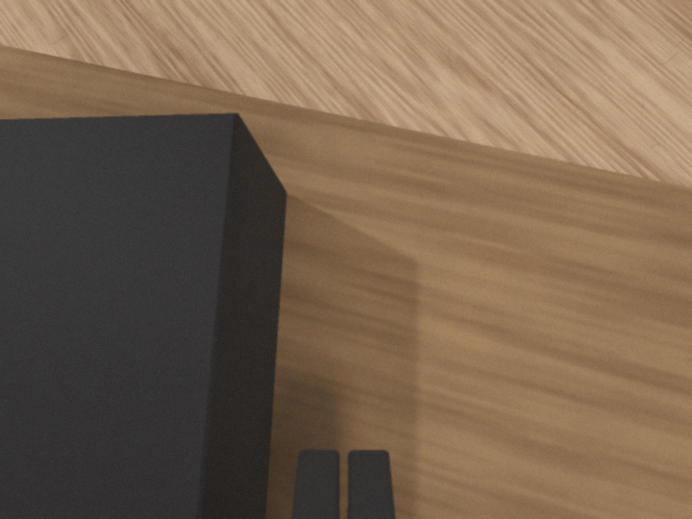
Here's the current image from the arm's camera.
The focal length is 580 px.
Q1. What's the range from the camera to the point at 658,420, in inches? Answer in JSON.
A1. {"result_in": 6.6}

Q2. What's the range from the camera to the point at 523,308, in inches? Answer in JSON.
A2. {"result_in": 7.1}

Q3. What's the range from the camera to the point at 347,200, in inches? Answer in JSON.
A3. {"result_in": 7.7}

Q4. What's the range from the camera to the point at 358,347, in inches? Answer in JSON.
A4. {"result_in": 7.2}

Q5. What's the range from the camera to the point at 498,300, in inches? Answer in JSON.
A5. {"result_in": 7.2}

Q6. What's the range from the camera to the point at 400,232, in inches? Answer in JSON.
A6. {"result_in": 7.5}

